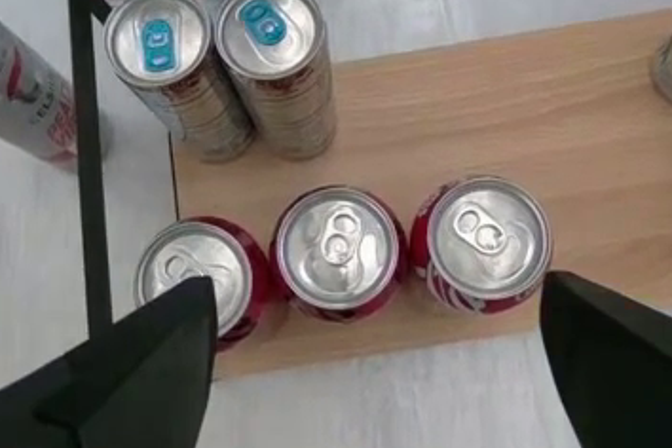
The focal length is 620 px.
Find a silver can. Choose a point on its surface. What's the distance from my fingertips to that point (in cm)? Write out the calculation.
Where the fingertips would meet: pixel (376, 315), depth ≈ 10.9 cm
Silver can: pixel (166, 65), depth ≈ 28.6 cm
Forward = object depth − fingertip depth = 28.6 − 10.9 = 17.7 cm
Right of the fingertips ≈ -8.0 cm
Down from the fingertips ≈ -8.6 cm
Total distance = √(forward² + right² + down²) = √(17.7² + (-8.0)² + (-8.6)²) = 21.2 cm
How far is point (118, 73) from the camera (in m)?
0.287
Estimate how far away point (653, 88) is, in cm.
40.3
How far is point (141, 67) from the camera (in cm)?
28.7
